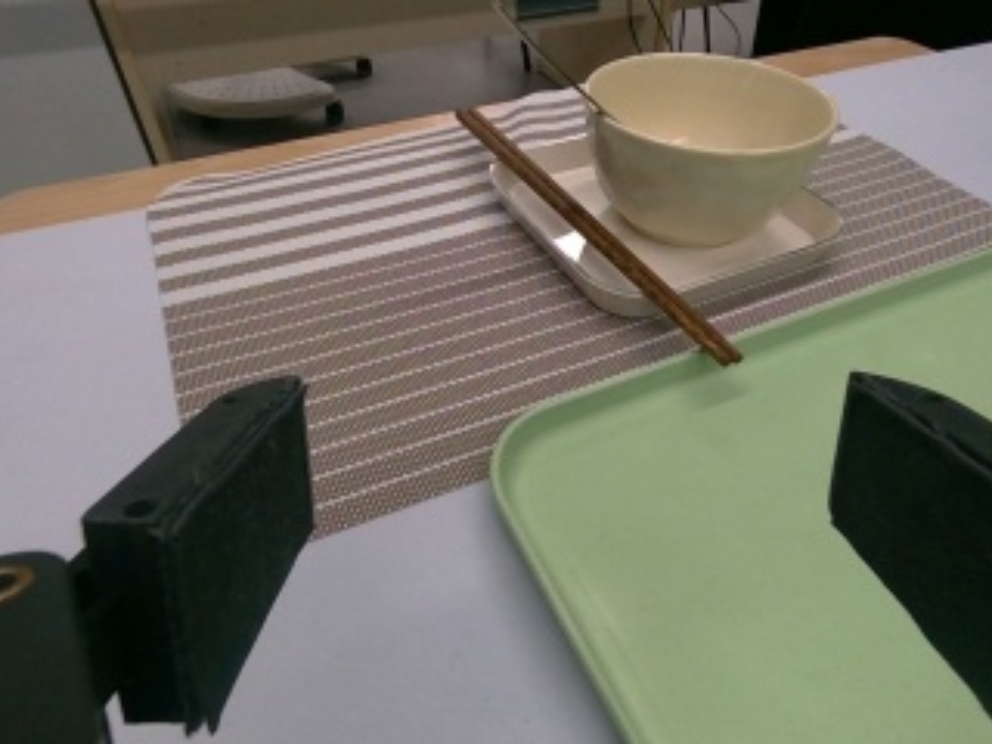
Measured across, the cream bowl comes to 10.1 centimeters.
Between the wooden chopstick and the cream bowl, the lens is nearest to the cream bowl.
The distance from the cream bowl @ column 664, row 144 to the wooden chopstick @ column 513, row 159 is 10.4 centimeters.
